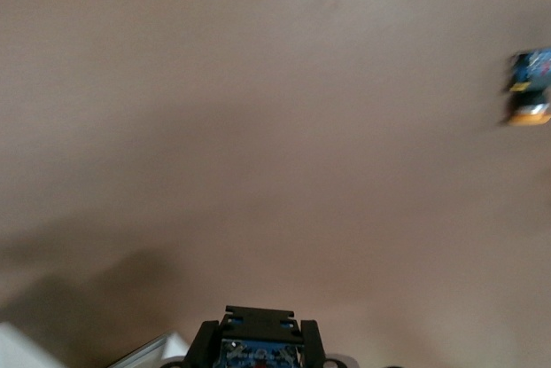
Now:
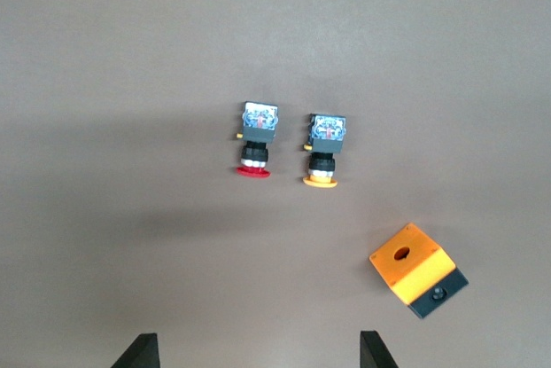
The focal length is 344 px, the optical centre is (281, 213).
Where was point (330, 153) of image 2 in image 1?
[543, 89]
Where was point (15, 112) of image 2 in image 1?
[250, 106]
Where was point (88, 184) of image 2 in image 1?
[310, 161]
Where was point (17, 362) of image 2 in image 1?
hidden
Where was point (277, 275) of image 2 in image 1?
[477, 218]
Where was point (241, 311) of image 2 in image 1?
[443, 258]
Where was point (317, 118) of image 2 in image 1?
[534, 54]
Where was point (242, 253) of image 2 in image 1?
[446, 202]
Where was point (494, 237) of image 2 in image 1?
out of view
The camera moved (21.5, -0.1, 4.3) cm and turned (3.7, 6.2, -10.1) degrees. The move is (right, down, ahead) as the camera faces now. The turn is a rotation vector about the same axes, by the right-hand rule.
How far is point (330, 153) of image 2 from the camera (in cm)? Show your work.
In image 1: (543, 89)
Lens distortion: small
With the camera's turn undone = (543, 89) rotated by (-3.7, -6.2, 10.1) degrees = (499, 162)
Parallax in x = 499 - 330 = 169 px
Pixels from centre = 499 - 281 = 218 px
Depth = (focal length · move right - pixels from centre · move ahead) / parallax = (344 · 21.5 - 218 · 4.3) / 169 = (7396 - 937.4) / 169 = 6458.6 / 169 = 38.2 cm
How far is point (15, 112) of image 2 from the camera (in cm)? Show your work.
In image 1: (250, 106)
Lens distortion: small
With the camera's turn undone = (250, 106) rotated by (-3.7, -6.2, 10.1) degrees = (230, 122)
Parallax in x = 230 - 15 = 215 px
Pixels from centre = 230 - 281 = -51 px
Depth = (focal length · move right - pixels from centre · move ahead) / parallax = (344 · 21.5 - (-51) · 4.3) / 215 = (7396 - (-219.3)) / 215 = 7615.3 / 215 = 35.4 cm
